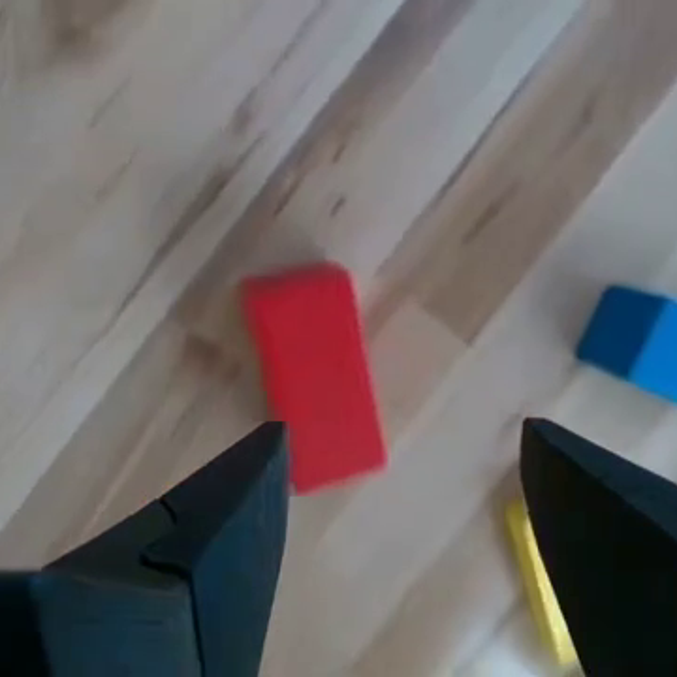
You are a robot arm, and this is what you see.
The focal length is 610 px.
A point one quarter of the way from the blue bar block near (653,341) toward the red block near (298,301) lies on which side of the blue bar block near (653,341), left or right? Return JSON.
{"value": "left"}
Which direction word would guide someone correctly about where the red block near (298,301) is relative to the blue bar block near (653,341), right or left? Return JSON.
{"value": "left"}
